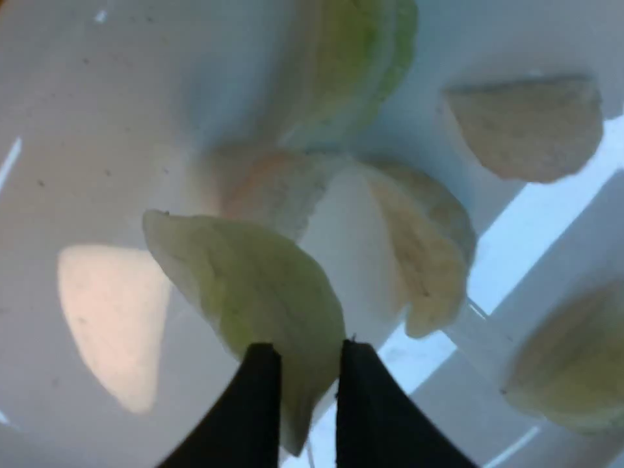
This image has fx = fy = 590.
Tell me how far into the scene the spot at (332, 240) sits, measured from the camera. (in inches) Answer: 7.1
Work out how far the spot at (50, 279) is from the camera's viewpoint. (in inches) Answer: 6.4
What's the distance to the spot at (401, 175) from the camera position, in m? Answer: 0.170
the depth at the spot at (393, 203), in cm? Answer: 17.2
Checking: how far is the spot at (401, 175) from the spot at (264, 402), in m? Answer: 0.096
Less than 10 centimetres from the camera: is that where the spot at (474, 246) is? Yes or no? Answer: no
